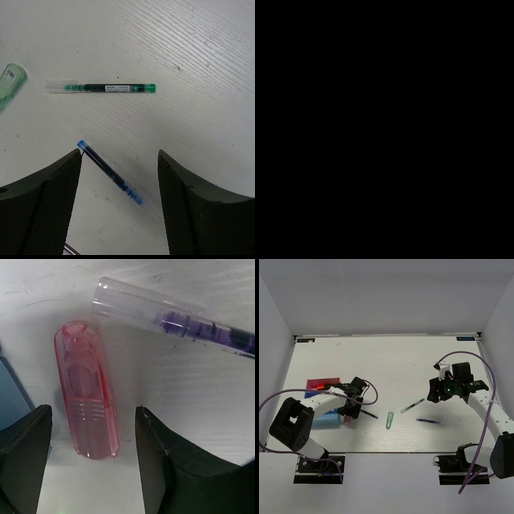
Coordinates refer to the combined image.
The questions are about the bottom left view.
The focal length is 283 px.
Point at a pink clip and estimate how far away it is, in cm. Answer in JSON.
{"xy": [87, 395], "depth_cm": 14.1}
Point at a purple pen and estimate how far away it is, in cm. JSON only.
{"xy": [215, 334], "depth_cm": 11.5}
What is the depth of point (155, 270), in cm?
10.8
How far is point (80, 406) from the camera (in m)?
0.146
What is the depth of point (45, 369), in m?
0.148
